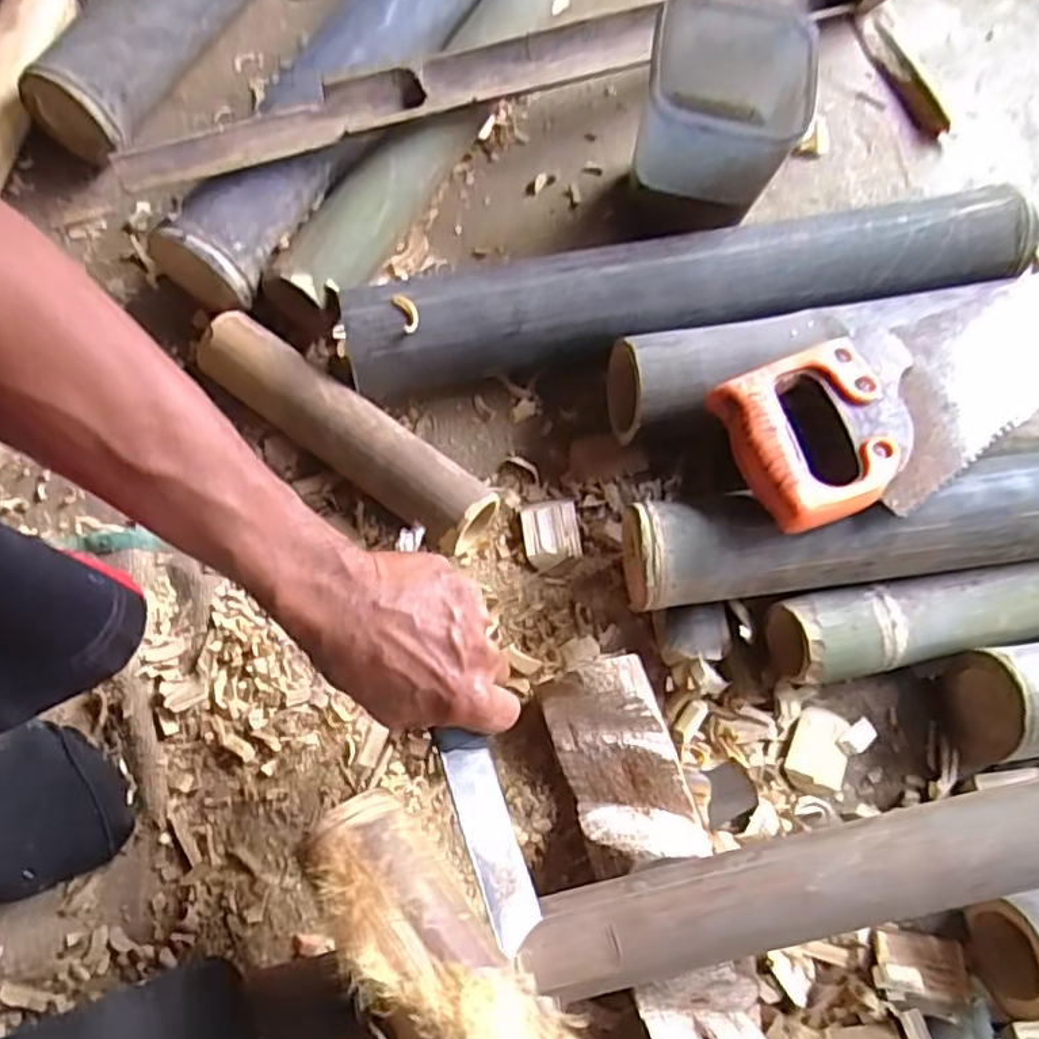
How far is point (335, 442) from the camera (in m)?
0.530
